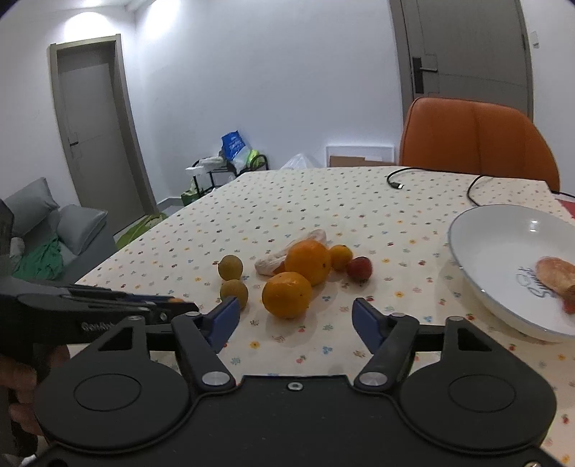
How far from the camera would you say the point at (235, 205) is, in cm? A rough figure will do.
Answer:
About 46 cm.
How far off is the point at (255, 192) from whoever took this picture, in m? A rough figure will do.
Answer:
About 0.50 m.
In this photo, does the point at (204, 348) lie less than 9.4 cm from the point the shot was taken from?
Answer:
Yes.
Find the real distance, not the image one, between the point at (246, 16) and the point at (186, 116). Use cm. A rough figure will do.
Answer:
About 104 cm.
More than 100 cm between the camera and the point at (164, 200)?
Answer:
Yes.
